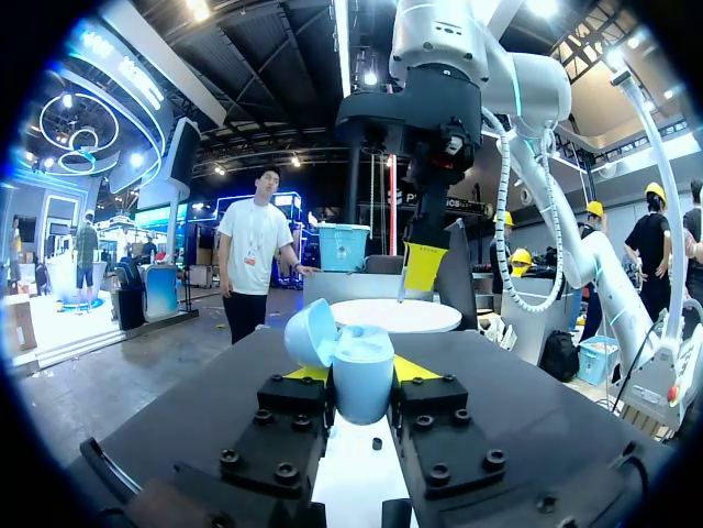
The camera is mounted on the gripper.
which of the spot at (449, 422) and the spot at (528, 430) does the camera see from farther away the spot at (528, 430)
the camera and the spot at (471, 212) less than 7 ft apart? no
Can you tell how far the spot at (376, 79) is from the camera? 7.1 ft
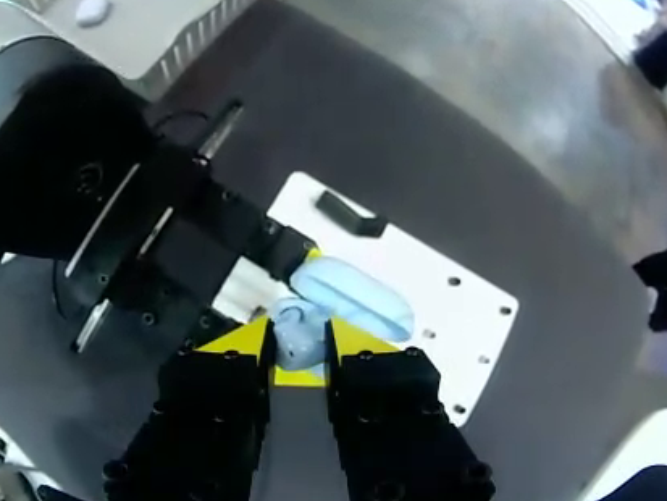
which of the spot at (36, 264) and the spot at (335, 314) does the camera see from farther away the spot at (36, 264)
the camera and the spot at (599, 231) less than 3 ft apart? yes
Can you tell how far the spot at (485, 303) is from the camera? 1.1 ft
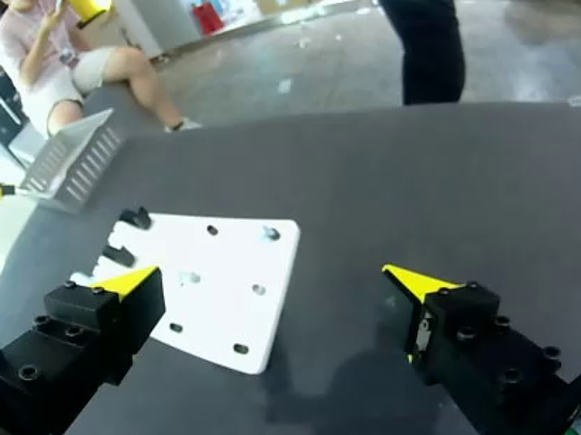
which of the spot at (251, 21) and the spot at (239, 401) does the camera see from farther away the spot at (251, 21)
the camera and the spot at (268, 189) less than 3 ft apart? yes
Can you tell how far the spot at (295, 51) is from the camera? 6.6 ft
